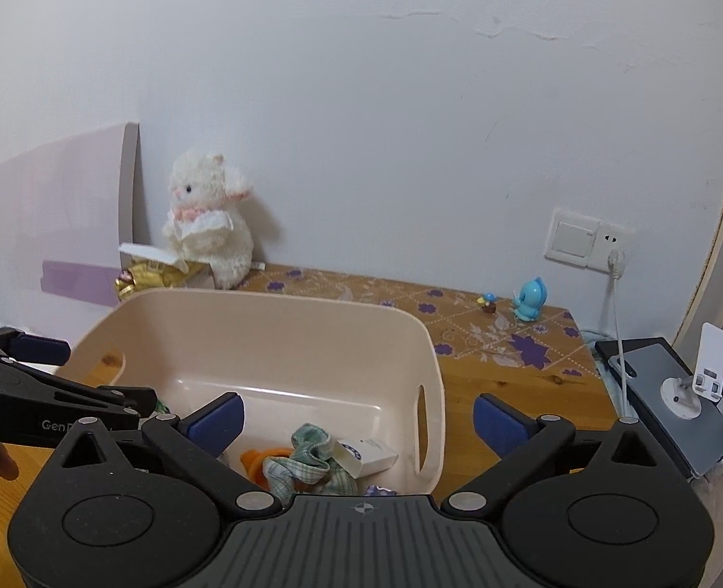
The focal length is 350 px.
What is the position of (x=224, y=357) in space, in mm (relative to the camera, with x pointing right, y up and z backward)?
(-146, -66, -364)

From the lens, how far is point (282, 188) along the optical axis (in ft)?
2.00

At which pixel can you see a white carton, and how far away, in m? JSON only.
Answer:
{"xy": [366, 457], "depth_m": 0.277}

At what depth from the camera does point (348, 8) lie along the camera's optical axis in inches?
17.44

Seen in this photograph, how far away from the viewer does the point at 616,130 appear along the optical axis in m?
0.45

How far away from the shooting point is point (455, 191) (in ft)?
1.84

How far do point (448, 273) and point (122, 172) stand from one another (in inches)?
26.26

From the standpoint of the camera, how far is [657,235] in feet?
1.66

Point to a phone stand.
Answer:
(689, 382)

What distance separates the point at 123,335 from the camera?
30.8cm

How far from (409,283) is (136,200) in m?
0.61

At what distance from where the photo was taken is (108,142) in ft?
1.83

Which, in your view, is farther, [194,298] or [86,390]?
[194,298]

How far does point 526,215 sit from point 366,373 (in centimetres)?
39.7

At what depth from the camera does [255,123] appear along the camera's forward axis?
560 mm

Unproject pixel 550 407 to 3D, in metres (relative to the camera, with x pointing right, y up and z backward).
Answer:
(0.232, -0.137, -0.385)

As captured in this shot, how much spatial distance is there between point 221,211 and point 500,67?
49.7cm

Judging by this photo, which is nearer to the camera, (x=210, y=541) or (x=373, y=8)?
(x=210, y=541)

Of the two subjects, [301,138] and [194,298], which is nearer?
[194,298]
